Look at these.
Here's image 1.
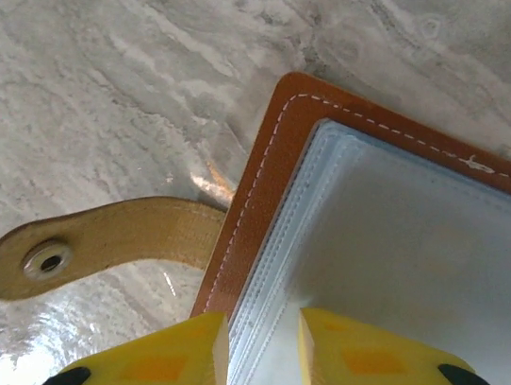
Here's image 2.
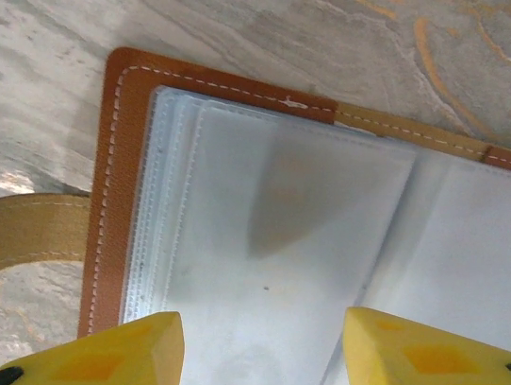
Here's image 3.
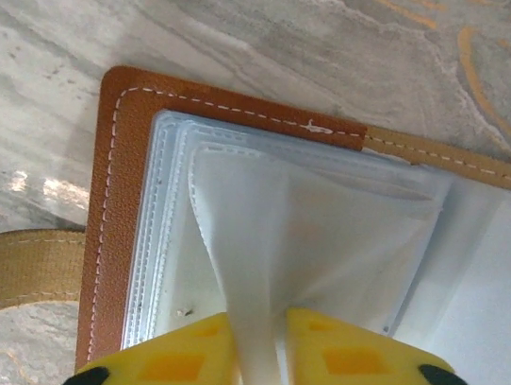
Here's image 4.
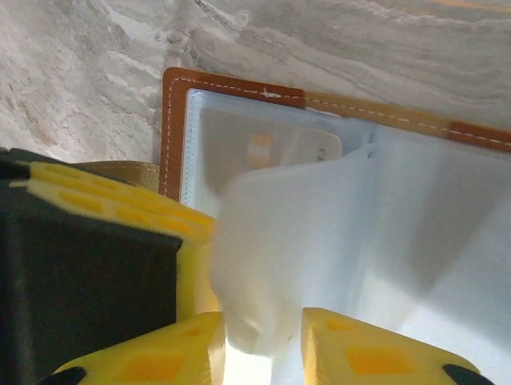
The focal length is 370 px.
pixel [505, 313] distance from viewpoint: 9.5 cm
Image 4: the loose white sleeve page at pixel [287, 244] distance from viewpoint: 9.9 cm
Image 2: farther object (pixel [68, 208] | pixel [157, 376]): Pixel [68, 208]
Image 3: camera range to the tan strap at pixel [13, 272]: 9.1 cm
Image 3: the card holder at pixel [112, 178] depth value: 8.2 cm
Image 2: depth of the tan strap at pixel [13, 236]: 10.1 cm
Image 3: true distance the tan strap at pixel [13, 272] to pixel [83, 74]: 5.3 cm
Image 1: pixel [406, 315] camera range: 8.6 cm
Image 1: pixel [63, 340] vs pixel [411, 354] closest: Pixel [411, 354]
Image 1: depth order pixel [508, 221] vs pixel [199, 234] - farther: Pixel [199, 234]
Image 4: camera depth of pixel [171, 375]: 6.9 cm
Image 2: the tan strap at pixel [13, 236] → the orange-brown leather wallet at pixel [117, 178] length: 3.4 cm
